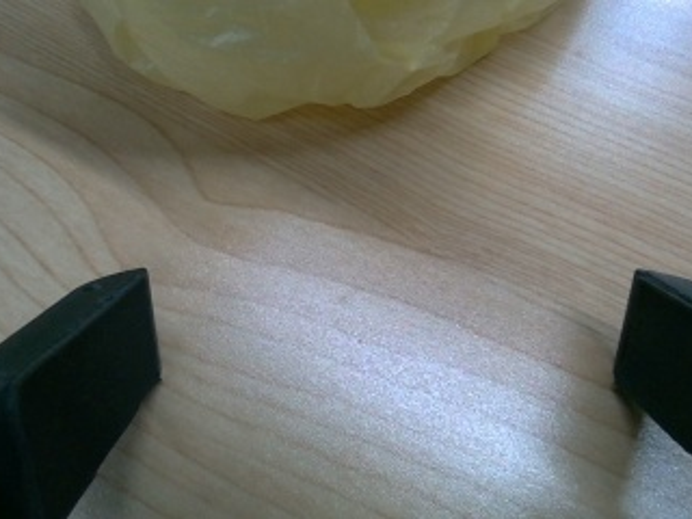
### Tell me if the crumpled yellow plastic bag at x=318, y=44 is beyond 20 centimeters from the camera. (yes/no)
No.

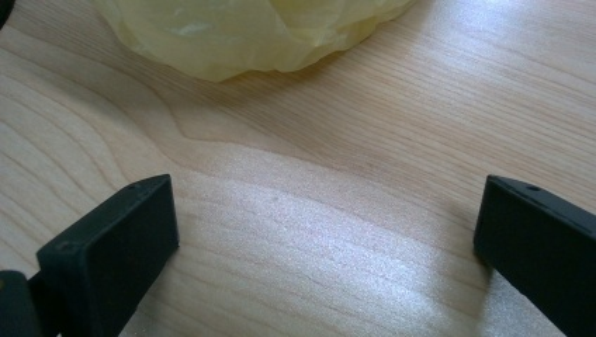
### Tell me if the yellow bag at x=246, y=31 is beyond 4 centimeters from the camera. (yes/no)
Yes.

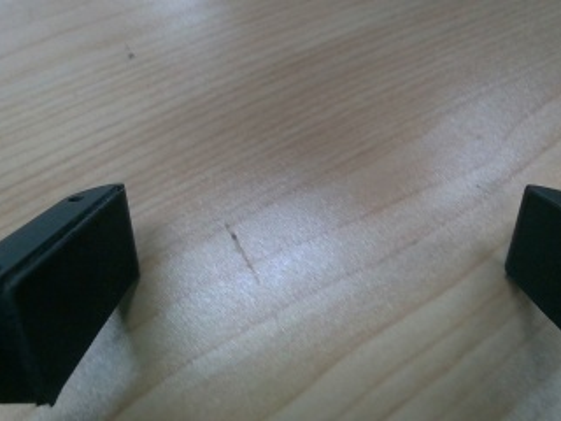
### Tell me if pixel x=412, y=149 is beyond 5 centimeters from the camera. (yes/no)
Yes.

